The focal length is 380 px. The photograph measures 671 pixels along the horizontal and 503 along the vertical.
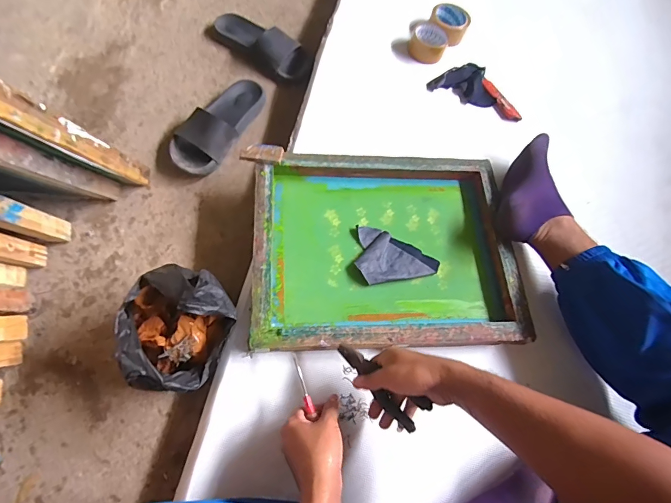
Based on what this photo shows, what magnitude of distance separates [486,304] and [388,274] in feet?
0.587

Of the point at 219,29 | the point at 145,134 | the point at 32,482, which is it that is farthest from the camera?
the point at 219,29

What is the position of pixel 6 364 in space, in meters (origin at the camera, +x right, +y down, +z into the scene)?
(-0.496, 0.170, 0.576)

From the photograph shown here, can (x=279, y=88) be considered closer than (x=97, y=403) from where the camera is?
No

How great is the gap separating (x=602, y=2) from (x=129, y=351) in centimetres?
143.0

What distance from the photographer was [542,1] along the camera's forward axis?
46.40 inches

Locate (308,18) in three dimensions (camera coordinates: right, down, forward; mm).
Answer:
(-67, -577, 947)

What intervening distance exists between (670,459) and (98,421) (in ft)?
2.345

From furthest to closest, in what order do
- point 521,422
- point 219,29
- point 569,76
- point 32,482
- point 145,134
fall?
point 569,76
point 219,29
point 145,134
point 32,482
point 521,422

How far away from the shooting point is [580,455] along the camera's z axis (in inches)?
13.93

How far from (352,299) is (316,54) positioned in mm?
564

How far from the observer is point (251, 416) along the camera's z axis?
0.564m

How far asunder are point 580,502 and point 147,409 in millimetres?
592

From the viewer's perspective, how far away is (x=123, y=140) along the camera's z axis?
2.600 feet

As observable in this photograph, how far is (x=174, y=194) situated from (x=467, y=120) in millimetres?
643

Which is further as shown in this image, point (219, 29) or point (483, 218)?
point (219, 29)

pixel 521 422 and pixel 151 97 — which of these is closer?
pixel 521 422

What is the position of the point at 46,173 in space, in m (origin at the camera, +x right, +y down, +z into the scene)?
(-0.404, -0.109, 0.534)

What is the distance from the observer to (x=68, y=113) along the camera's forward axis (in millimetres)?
793

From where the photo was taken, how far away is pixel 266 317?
584 millimetres

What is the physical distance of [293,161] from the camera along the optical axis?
2.270ft

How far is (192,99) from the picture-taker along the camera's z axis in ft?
2.753

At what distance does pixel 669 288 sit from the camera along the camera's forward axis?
539mm
